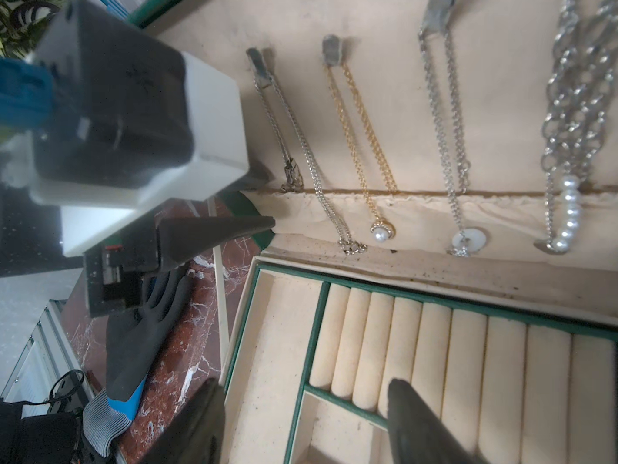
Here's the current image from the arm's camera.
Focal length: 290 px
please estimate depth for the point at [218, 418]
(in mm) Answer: 90mm
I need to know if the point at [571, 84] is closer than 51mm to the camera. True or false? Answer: false
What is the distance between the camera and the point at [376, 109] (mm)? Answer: 134mm
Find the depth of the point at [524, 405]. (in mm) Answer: 139mm
